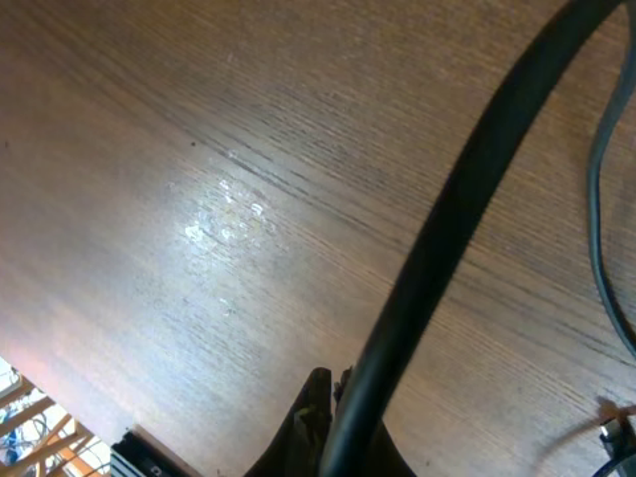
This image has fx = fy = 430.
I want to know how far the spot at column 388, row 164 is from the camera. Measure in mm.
Approximately 184 mm.
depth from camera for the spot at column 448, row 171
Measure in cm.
About 17.2 cm.
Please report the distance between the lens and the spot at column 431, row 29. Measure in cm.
The spot at column 431, row 29 sits about 15.5 cm away.
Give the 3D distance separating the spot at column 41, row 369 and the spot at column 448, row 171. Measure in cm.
Around 49.1 cm.
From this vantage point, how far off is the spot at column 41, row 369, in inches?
I'd estimate 18.7 in.
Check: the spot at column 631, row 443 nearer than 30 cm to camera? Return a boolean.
True
